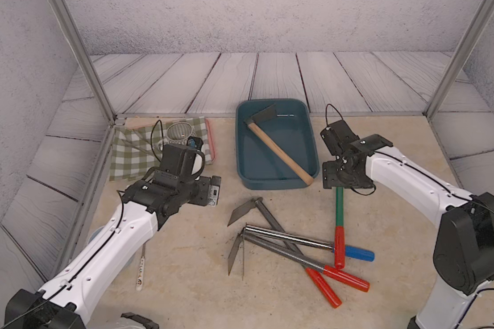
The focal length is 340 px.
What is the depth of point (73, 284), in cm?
43.4
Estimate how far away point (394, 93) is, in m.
1.209
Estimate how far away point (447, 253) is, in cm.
49.6
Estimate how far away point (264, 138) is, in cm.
111.6
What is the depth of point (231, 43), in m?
1.054
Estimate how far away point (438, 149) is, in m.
1.147
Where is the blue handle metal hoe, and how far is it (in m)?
(359, 253), 0.867 m
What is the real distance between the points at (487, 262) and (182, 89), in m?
0.982
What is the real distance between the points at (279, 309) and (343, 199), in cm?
34.8
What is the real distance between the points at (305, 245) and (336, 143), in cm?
31.5
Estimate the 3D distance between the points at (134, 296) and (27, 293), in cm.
46.3
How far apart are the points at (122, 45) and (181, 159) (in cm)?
60.4
